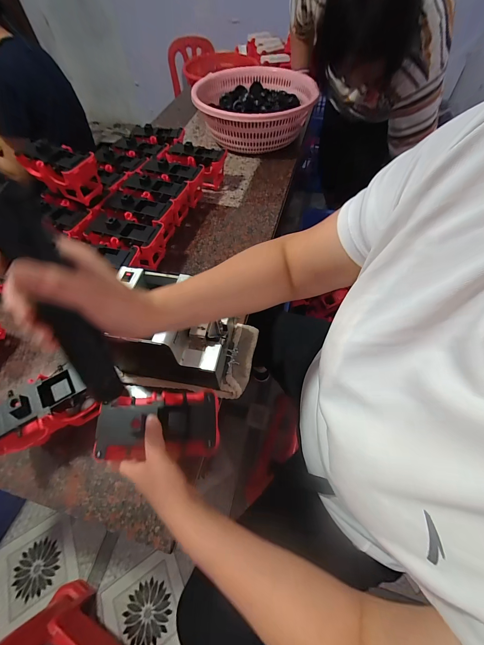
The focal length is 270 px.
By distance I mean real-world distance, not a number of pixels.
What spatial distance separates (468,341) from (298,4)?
1.036 m

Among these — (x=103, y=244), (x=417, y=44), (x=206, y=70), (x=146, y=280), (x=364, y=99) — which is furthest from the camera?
(x=206, y=70)

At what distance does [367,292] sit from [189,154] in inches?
27.19

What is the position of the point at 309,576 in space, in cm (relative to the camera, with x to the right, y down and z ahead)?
(6.8, 25.8, 27.4)

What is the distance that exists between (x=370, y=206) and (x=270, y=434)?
963 millimetres

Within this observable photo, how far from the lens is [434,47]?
2.107ft

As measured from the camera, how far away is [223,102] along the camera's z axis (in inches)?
36.22

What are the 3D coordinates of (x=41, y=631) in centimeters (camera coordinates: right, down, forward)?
(-45.3, 70.0, 61.1)

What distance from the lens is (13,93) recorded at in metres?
0.839

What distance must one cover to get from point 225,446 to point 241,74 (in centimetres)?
130.8

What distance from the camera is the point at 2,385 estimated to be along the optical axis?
0.480 m

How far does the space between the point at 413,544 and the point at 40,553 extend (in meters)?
1.185

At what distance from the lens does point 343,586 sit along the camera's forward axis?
268 mm

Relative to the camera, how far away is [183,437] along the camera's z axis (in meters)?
0.343

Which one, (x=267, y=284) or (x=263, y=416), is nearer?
(x=267, y=284)

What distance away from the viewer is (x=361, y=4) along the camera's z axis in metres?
0.535

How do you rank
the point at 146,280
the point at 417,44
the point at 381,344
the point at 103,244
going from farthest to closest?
the point at 417,44
the point at 103,244
the point at 146,280
the point at 381,344

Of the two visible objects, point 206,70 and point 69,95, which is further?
point 206,70

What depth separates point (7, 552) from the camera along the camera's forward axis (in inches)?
33.88

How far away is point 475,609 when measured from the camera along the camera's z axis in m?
0.145

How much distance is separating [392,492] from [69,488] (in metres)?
0.424

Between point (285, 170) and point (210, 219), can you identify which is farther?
point (285, 170)

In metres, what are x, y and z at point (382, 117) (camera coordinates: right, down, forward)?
(0.435, -0.634, 0.836)
